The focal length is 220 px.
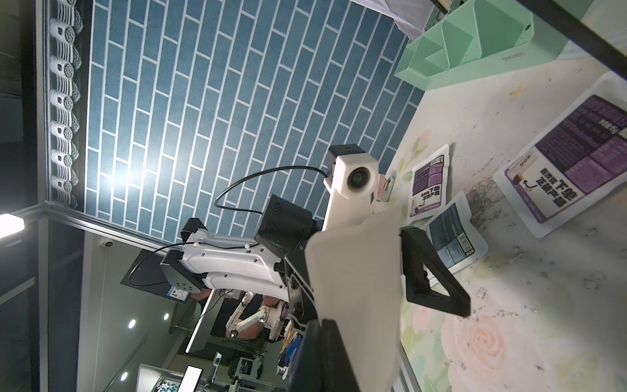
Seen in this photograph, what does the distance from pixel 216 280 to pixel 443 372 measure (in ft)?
1.24

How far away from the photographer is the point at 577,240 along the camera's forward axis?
0.19m

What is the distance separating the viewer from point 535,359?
0.625 feet

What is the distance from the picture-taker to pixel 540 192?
0.745 ft

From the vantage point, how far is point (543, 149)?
0.784 ft

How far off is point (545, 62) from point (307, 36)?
0.49m

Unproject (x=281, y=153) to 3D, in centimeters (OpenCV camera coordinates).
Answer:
(-10.2, -13.7, 66.9)

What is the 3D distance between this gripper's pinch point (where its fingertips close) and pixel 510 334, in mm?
233

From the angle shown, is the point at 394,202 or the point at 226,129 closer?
the point at 394,202

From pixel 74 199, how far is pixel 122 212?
146 millimetres

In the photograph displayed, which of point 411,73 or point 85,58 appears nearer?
point 411,73

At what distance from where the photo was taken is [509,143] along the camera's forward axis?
0.924ft

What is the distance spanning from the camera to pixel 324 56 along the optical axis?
1.938 ft

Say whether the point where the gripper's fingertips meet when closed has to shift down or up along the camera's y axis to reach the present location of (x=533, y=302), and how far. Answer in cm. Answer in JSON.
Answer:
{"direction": "down", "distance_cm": 3.7}

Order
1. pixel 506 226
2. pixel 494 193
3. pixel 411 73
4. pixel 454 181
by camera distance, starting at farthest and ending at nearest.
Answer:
pixel 411 73
pixel 454 181
pixel 494 193
pixel 506 226

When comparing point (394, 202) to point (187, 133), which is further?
point (187, 133)

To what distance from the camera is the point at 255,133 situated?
0.65 meters

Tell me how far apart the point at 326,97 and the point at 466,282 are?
531 mm

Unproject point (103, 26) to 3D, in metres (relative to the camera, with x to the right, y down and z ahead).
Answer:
(-0.545, -0.419, 0.564)

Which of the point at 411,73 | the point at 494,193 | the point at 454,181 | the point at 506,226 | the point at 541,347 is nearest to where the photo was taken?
the point at 541,347

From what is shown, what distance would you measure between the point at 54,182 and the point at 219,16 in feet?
2.26

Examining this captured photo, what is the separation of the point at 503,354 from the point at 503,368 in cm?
1.1

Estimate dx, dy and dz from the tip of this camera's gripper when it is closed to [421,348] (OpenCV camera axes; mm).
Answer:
(145, 138, 209)

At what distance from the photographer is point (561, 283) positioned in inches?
7.51

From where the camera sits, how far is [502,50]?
0.32 metres

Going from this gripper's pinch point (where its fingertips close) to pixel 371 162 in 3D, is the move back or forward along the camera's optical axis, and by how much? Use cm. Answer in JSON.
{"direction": "forward", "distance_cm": 7.1}

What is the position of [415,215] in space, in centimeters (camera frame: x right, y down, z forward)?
(18.8, 2.3, 41.6)
